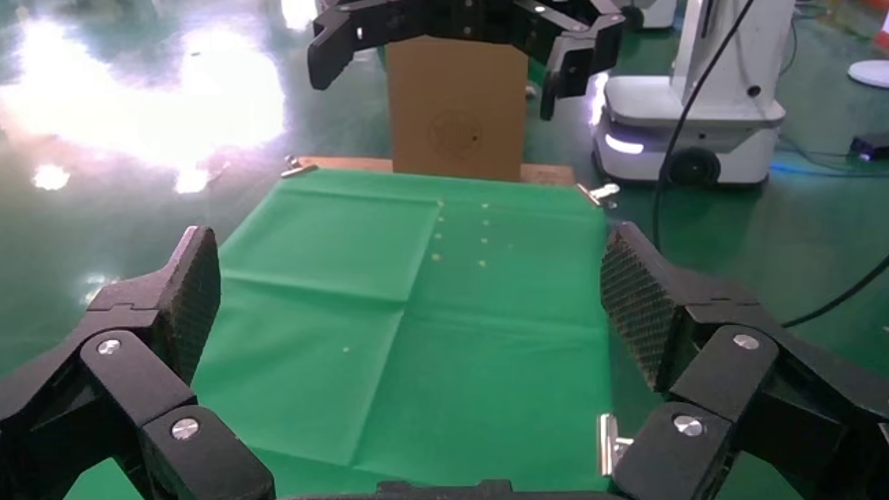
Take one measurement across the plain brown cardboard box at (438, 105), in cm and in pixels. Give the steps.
True span ~ 38.9 cm
Edges: (389, 102), (526, 113)
Span in pixels = sqrt((526 - 389)**2 + (113 - 102)**2) = 137 px
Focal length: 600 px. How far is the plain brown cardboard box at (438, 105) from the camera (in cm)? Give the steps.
Distance = focal length * true span / span in pixels = 600 * 38.9 / 137 = 170.4 cm
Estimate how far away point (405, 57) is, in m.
1.64
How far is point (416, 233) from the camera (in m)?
0.97
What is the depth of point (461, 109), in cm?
170.1
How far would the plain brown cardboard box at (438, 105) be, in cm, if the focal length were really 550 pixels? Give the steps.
Distance = focal length * true span / span in pixels = 550 * 38.9 / 137 = 156.2 cm
